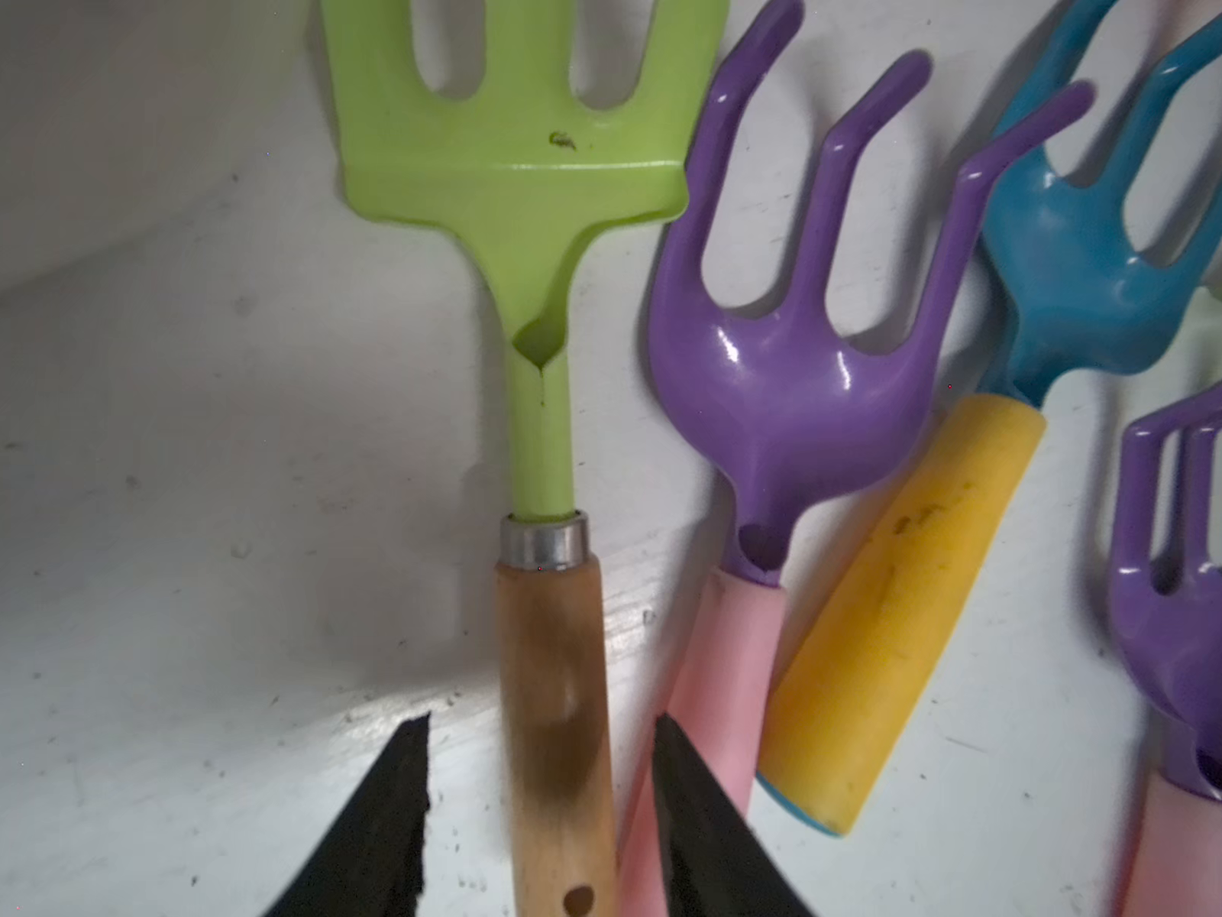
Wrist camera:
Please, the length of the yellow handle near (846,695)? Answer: 10.0 centimetres end to end.
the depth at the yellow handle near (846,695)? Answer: Looks like 11.4 centimetres.
